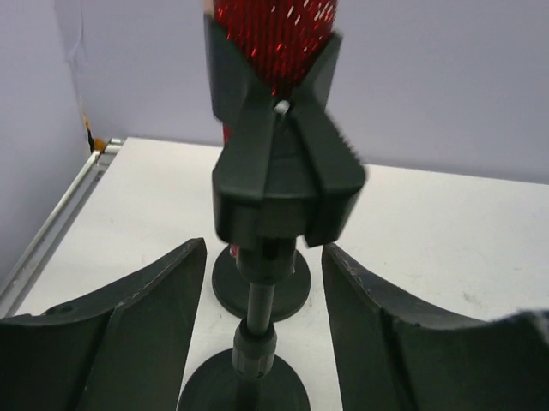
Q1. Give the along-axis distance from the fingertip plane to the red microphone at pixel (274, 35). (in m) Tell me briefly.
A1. Approx. 0.022 meters.

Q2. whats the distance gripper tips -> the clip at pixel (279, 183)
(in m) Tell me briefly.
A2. The gap is 0.073 meters.

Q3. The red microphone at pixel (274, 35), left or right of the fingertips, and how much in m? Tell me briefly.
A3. Just about 0.005 meters right.

